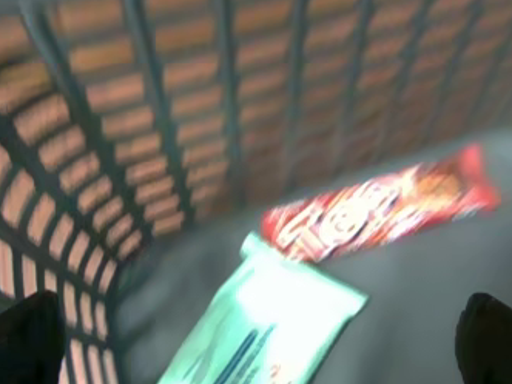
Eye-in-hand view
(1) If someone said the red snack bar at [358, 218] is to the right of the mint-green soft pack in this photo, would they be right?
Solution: yes
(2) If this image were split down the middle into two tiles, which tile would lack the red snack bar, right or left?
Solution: left
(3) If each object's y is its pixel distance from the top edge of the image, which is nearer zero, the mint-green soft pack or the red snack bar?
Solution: the red snack bar
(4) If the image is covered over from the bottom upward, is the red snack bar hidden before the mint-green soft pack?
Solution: no
